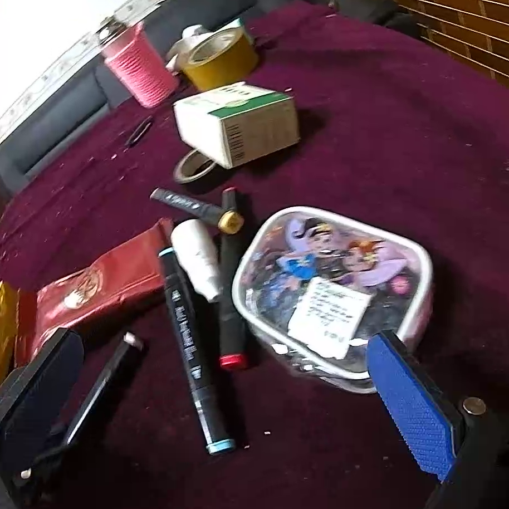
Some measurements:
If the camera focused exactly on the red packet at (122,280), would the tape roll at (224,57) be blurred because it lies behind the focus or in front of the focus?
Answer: behind the focus
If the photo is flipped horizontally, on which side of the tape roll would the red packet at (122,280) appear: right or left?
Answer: right
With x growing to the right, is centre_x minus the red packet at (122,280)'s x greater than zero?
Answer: yes
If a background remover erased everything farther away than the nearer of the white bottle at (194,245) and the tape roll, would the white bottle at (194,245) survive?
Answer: yes
